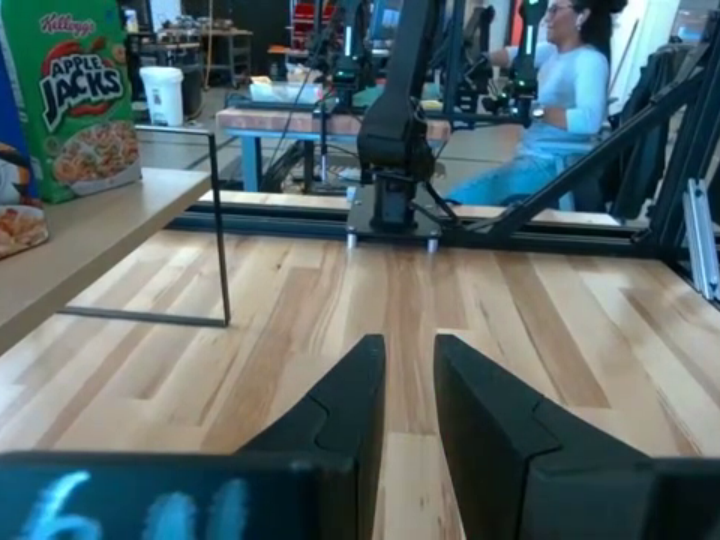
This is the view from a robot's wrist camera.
Which is further off, the spot at (47, 156) or the spot at (599, 156)? Format: JSON -> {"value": "spot at (599, 156)"}
Tell me the distance from the viewpoint to the spot at (477, 407). I need it in centimetres. Roughly is fine. Format: JSON -> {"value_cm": 7}
When you look at this photo, can you tell me which of the two, the spot at (648, 378) or the spot at (632, 321), is positioned farther away from the camera that took it? Format: JSON -> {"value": "spot at (632, 321)"}
Could you work out the distance between the spot at (599, 156) and the spot at (648, 378) in centimetres? Roughly is fine. Format: JSON -> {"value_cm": 30}
